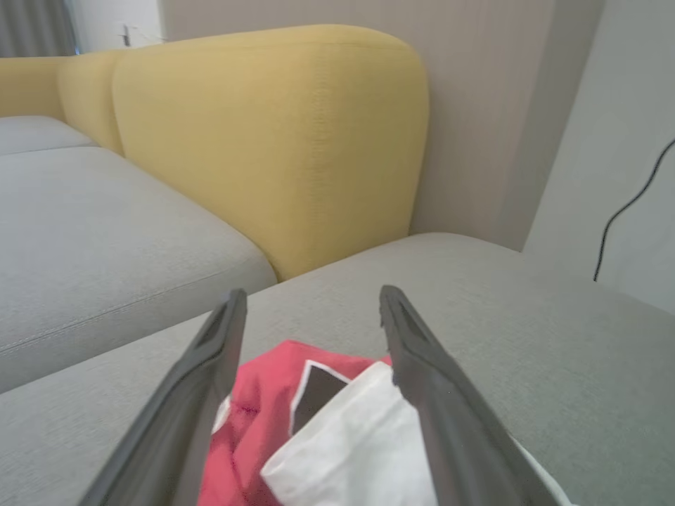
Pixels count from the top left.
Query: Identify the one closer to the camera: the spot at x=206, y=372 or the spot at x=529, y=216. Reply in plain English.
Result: The spot at x=206, y=372 is closest.
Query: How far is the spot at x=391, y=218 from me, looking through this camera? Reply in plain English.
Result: Estimated at 68.8 centimeters.
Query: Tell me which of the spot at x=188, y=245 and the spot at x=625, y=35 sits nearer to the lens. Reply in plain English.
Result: It looks like the spot at x=188, y=245 is nearer.
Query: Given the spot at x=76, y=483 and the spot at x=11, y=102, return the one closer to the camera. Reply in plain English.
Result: Looks like the spot at x=76, y=483.
